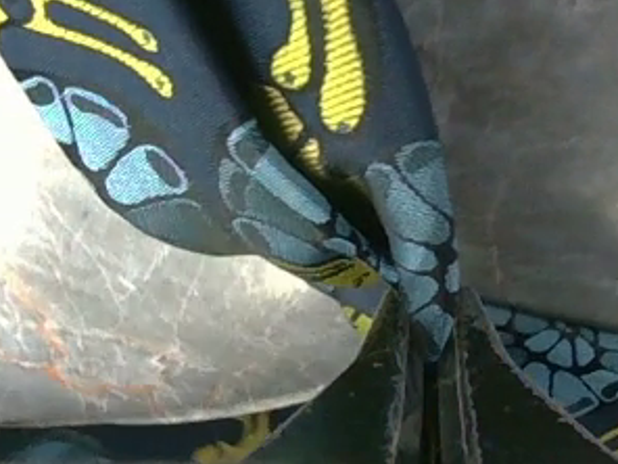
Point (504, 145) sits 0.145 metres from the camera.
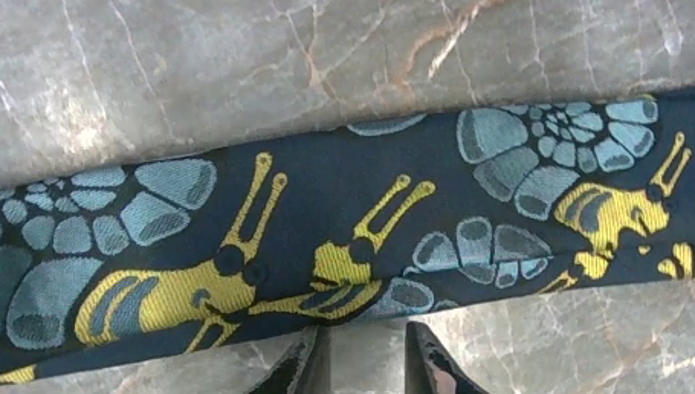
Point (318, 113) sits 0.144 metres from the camera.
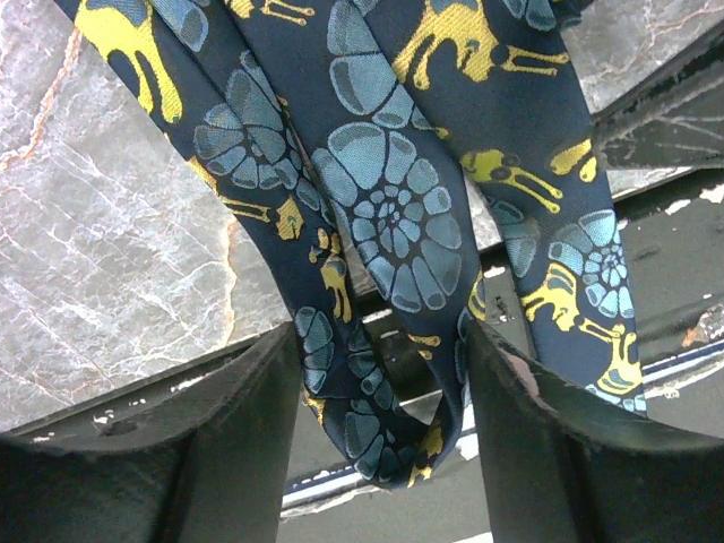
Point (325, 257) sits 0.146 metres from the camera.
